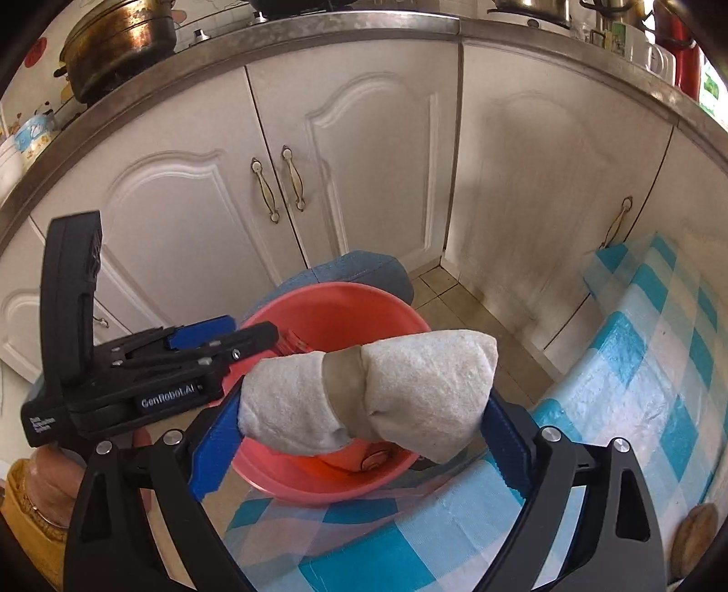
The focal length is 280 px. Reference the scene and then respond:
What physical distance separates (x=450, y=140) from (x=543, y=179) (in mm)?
232

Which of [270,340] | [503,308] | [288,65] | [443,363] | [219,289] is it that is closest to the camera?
[443,363]

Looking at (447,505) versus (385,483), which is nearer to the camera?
(447,505)

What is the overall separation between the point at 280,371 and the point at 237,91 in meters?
0.38

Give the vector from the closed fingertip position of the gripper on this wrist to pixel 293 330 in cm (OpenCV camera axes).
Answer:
(-8.3, -0.3, 17.9)

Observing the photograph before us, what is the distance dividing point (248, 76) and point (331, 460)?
55.0 cm

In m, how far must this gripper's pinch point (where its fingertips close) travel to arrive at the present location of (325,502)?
0.13

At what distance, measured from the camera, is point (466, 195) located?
2.025 feet

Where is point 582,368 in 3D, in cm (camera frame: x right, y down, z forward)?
(14.0, 4.3, 13.8)

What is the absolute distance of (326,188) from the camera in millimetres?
475

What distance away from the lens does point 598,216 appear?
13.08 inches

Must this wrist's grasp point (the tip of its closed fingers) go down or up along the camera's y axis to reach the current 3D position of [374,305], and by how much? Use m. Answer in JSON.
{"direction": "up", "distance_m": 0.032}

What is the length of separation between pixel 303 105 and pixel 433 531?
48.7 cm

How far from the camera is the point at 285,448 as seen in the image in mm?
93

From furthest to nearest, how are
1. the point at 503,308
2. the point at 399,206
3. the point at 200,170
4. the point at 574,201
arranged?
the point at 503,308 > the point at 399,206 > the point at 574,201 > the point at 200,170

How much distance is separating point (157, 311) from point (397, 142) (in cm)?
56.9

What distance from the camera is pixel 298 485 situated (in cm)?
19.2

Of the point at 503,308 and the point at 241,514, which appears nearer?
the point at 241,514

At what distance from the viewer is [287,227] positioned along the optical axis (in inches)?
19.29

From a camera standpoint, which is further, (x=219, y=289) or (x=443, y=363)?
(x=219, y=289)

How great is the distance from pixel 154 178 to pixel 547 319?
813 mm

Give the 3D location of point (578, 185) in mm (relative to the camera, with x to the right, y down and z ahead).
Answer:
(358, -195, 341)

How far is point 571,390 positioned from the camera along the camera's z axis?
0.13m

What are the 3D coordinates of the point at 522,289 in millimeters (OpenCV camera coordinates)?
(378, -28, 604)

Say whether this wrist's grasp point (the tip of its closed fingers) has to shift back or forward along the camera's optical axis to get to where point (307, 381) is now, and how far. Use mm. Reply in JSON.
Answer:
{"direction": "back", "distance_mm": 35}

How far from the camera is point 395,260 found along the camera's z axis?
38.0cm

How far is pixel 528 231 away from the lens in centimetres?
50.0
